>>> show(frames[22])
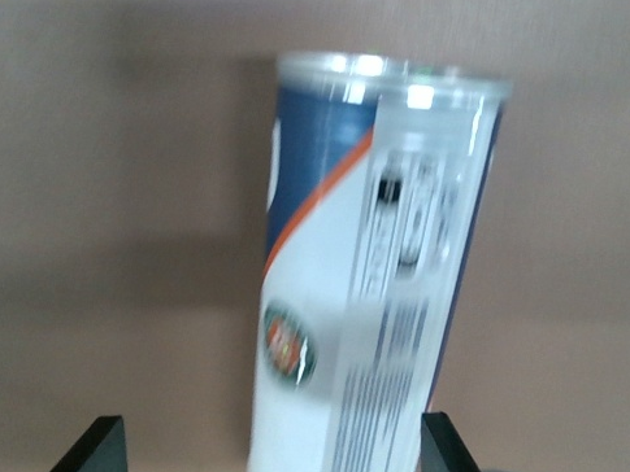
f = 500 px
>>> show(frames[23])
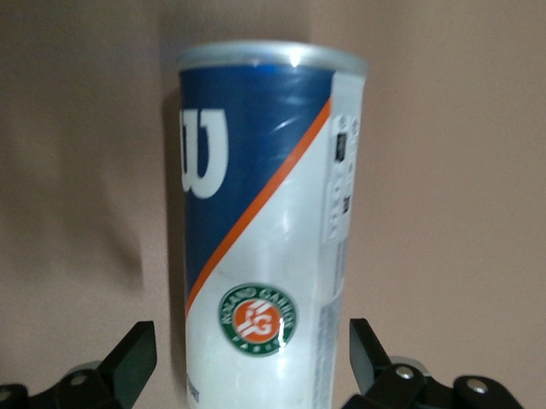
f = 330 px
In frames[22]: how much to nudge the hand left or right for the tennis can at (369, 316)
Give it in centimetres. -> Right by 3.1 cm
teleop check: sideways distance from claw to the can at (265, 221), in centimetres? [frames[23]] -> Right by 0.7 cm
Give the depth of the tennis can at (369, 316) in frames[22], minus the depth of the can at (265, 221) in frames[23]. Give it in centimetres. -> 3.6 cm
